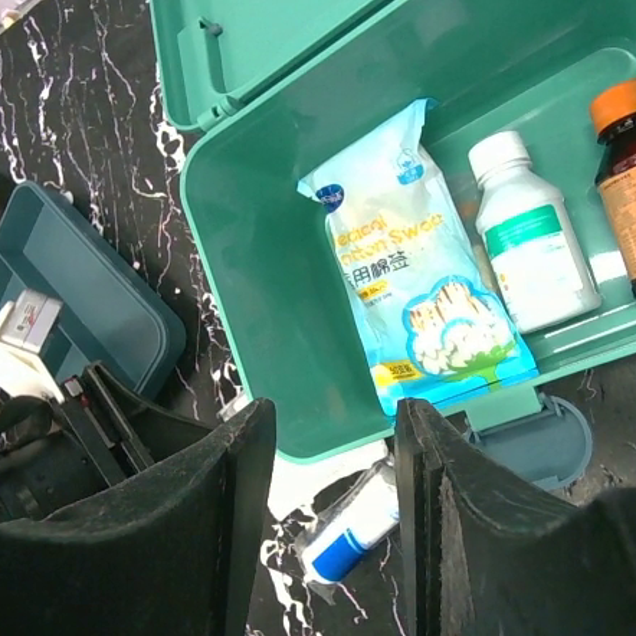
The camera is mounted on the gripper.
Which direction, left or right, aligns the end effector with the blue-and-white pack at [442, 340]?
Right
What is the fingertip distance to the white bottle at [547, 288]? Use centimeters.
About 16.1 cm
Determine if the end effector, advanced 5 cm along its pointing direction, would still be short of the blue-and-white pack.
Yes
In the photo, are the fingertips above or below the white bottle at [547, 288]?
Below
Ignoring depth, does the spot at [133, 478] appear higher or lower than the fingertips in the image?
Lower
